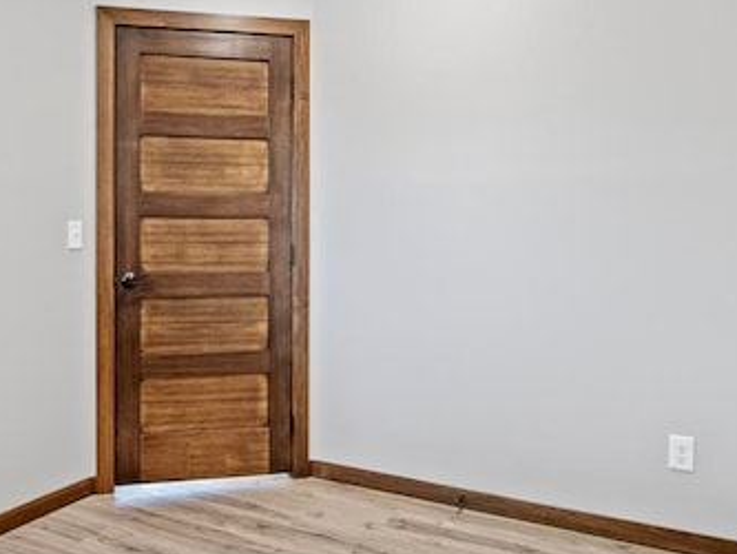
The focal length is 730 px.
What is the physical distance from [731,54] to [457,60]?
95cm

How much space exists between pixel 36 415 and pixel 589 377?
2153 millimetres

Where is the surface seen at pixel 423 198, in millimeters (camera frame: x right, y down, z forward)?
(219, -338, 3182)

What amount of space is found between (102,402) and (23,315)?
0.57 m

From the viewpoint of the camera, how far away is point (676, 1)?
8.94ft

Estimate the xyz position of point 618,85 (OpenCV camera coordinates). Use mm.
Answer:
(887, -703, 2827)

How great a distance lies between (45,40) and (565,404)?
250 cm

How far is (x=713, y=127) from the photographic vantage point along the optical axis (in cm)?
271

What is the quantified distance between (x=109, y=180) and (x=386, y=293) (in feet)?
4.27

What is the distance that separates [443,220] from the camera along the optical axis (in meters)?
3.16

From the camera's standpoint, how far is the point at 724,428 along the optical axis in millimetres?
2763

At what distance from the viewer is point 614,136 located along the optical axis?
2.85 meters

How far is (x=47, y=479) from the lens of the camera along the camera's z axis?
9.37 feet

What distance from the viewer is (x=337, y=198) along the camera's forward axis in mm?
3332

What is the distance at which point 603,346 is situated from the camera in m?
2.93

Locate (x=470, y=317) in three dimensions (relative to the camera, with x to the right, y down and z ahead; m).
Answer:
(0.40, 0.16, 3.14)

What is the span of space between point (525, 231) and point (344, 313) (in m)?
0.87

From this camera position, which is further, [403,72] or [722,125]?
[403,72]

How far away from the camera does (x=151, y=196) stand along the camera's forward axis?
122 inches

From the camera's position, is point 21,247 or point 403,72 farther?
point 403,72
